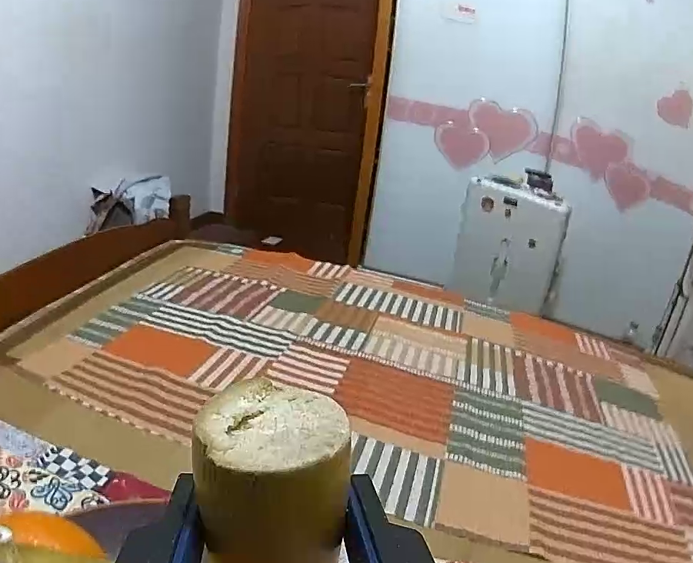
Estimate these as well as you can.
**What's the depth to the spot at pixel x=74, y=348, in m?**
The camera is 0.701 metres from the spot at pixel x=74, y=348.

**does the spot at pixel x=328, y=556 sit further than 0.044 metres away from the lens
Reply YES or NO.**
YES

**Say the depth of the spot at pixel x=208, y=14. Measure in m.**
About 2.309 metres from the camera.

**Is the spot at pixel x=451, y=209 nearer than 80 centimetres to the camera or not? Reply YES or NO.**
NO

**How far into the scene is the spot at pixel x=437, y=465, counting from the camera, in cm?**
The camera is 58.1 centimetres from the spot at pixel x=437, y=465.

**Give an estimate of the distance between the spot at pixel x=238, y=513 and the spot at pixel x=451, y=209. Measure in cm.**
My estimate is 196.9 centimetres.

